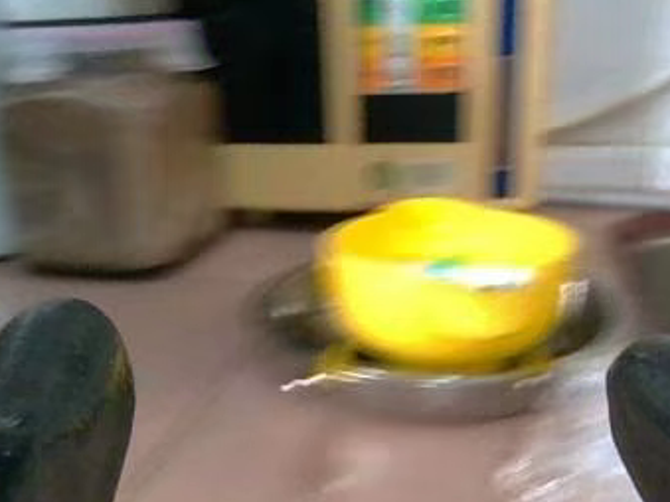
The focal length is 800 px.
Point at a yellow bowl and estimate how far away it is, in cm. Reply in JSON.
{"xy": [437, 283], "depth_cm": 29.9}
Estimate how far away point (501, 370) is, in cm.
31.4
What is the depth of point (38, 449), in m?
0.071
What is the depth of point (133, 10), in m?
0.463
